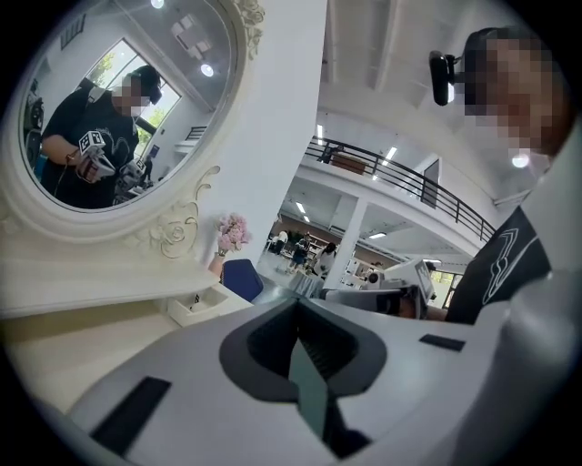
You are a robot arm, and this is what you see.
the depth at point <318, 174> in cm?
295.5 centimetres
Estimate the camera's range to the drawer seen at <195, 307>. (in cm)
30.8 centimetres
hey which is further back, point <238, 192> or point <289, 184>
point <289, 184>
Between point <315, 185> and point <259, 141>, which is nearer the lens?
point <259, 141>
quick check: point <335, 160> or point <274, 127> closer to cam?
point <274, 127>
